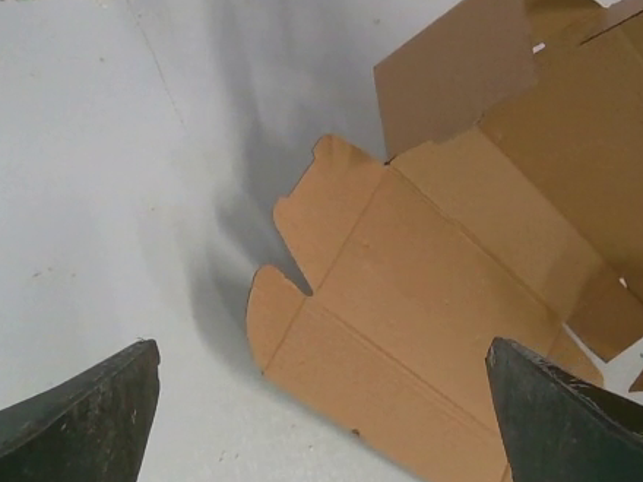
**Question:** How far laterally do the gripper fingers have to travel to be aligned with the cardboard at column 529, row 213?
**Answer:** Just about 13 cm to the right.

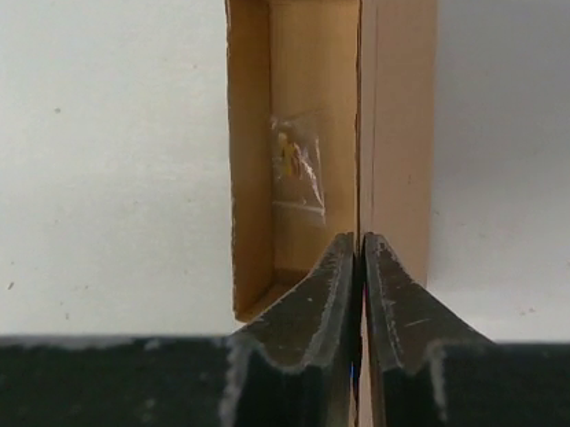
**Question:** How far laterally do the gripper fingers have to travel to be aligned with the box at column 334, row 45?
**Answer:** Just about 1 cm to the left.

